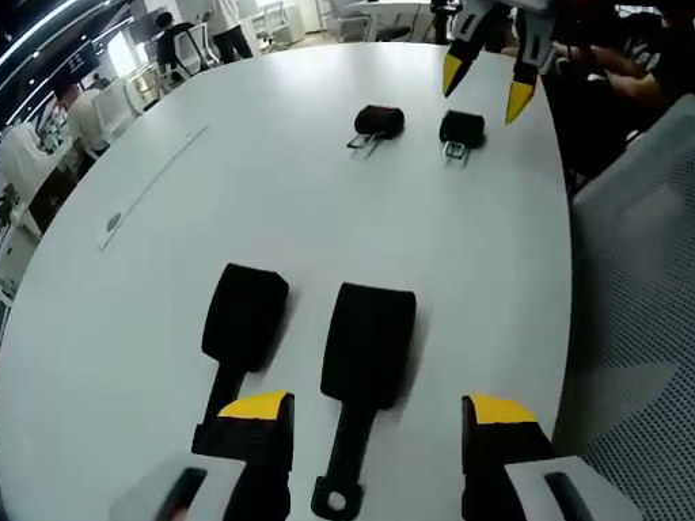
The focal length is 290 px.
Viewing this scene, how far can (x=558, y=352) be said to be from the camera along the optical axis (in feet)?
0.489

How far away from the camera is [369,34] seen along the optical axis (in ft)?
4.874

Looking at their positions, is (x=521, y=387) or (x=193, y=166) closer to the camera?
(x=521, y=387)

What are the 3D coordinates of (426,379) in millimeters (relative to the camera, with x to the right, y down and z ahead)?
(48, 74, 162)

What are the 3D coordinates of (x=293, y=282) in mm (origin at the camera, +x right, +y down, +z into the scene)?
(-41, 17, 217)

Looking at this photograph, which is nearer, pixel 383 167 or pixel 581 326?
pixel 581 326

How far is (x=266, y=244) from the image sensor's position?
0.243 m

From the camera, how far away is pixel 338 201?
0.836 ft

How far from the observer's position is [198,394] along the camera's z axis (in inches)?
7.11

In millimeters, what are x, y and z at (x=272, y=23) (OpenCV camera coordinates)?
(-1134, -3231, 2870)

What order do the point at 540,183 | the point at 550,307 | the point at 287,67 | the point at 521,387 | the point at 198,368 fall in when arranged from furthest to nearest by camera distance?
the point at 287,67, the point at 540,183, the point at 198,368, the point at 550,307, the point at 521,387

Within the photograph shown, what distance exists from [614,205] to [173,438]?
0.429m

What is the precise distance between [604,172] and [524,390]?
0.748 feet

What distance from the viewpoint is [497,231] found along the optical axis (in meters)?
0.208

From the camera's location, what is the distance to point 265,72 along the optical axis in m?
0.534

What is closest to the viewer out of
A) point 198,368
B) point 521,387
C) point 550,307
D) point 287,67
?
point 521,387

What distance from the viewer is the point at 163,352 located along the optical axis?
0.672 feet

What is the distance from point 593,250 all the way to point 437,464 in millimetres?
227

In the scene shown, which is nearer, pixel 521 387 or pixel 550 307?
pixel 521 387

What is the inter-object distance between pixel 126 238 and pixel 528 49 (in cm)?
51.0

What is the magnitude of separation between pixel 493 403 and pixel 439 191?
0.194 m

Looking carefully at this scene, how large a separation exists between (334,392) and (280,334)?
0.206 feet

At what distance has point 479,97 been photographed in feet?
1.075
